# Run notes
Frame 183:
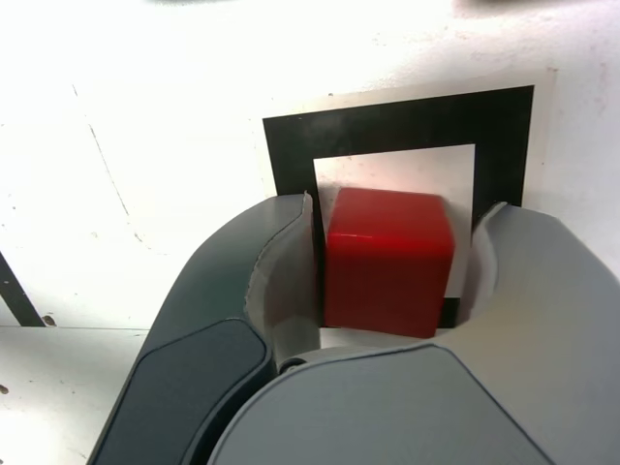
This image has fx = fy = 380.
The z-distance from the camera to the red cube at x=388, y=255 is 0.12 m.
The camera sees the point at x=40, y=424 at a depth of 0.30 m.
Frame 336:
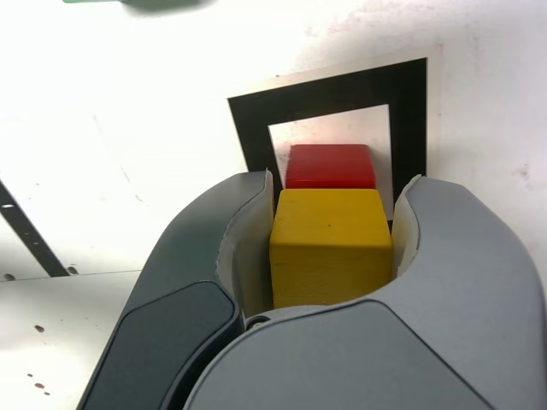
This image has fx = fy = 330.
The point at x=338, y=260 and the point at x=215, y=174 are 0.11 m apart.
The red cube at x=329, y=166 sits 0.15 m from the camera.
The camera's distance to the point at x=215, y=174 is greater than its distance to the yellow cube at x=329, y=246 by 0.09 m.
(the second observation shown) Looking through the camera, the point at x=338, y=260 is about 0.11 m away.
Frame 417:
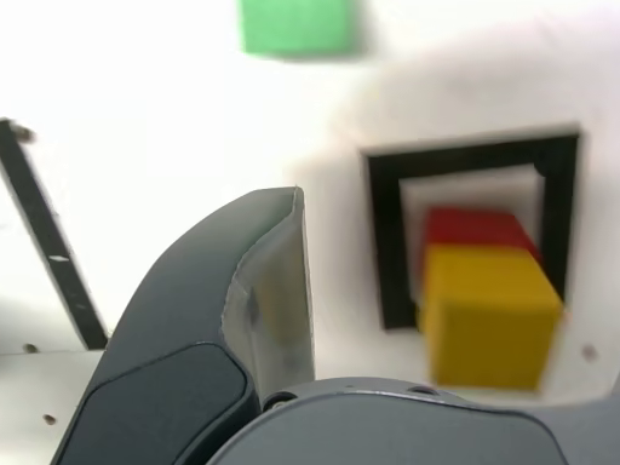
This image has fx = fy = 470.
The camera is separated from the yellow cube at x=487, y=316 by 0.17 m.
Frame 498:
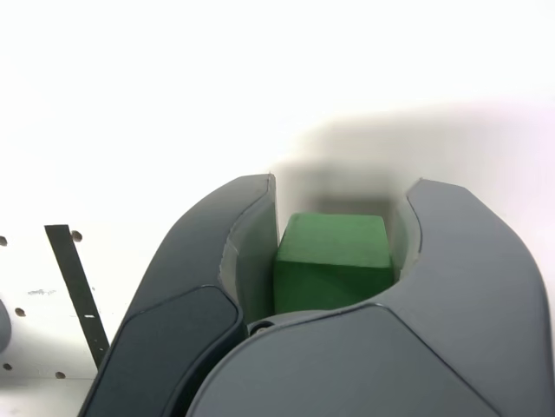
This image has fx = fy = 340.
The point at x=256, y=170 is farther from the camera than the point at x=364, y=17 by 0.04 m.
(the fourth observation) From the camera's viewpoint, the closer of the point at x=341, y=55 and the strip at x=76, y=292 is the point at x=341, y=55.
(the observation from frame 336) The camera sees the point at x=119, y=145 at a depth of 0.20 m.
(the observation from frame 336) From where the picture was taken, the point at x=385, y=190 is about 0.19 m away.
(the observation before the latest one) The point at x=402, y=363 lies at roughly 0.28 m from the camera.
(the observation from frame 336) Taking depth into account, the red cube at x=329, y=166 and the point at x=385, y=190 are 0.05 m apart.
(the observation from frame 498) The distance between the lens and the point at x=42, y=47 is 0.20 m.
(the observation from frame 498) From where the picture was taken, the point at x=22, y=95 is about 0.22 m away.
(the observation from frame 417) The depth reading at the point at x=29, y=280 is 0.28 m.
